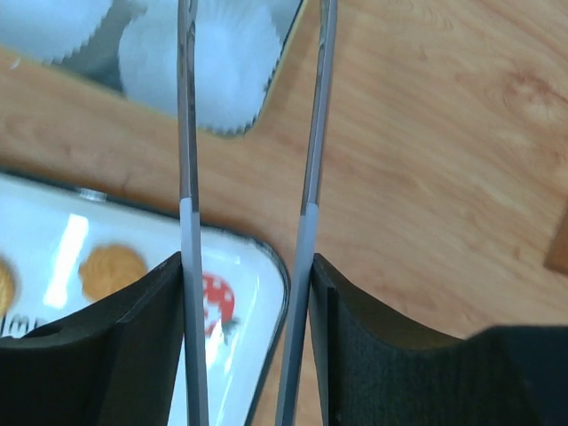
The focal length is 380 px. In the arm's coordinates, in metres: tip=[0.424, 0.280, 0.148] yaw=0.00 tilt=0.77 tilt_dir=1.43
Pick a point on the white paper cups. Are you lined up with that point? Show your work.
White paper cups: pixel (224, 53)
Going straight down, the gripper lands at: (232, 221)
Error right in the picture ≈ -0.006 m
Error up in the picture ≈ 0.107 m
Picture right, in the arm's axes = (cos(yaw), sin(yaw)) = (cos(0.00), sin(0.00)) = (1.000, 0.000)
Picture up, in the arm's axes = (-sin(yaw), cos(yaw)) = (0.000, 1.000)
Move = error right × picture right + error up × picture up = -0.006 × (1.000, 0.000) + 0.107 × (0.000, 1.000) = (-0.006, 0.107) m
New position = tip + move = (0.424, 0.280) + (-0.006, 0.107) = (0.418, 0.387) m
Distance to move = √((-0.006)² + 0.107²) = 0.107 m
Lined up (within 0.02 m)? 0.107 ≥ 0.02, so no
